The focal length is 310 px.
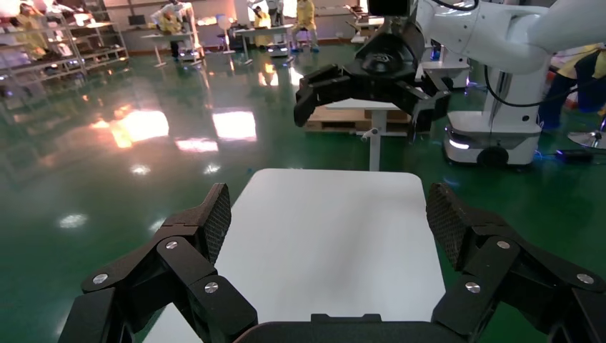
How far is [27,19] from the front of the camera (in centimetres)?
458.7

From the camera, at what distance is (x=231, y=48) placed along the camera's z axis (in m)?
5.346

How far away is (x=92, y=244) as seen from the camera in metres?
1.774

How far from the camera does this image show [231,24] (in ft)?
16.843

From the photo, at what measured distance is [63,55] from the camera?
505.9 cm

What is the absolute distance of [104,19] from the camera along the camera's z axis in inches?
215.75

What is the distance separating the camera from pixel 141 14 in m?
5.538

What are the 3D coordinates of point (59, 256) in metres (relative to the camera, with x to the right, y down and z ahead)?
(-1.356, 0.450, 1.711)

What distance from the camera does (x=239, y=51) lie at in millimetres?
5338

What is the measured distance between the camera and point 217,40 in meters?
5.319
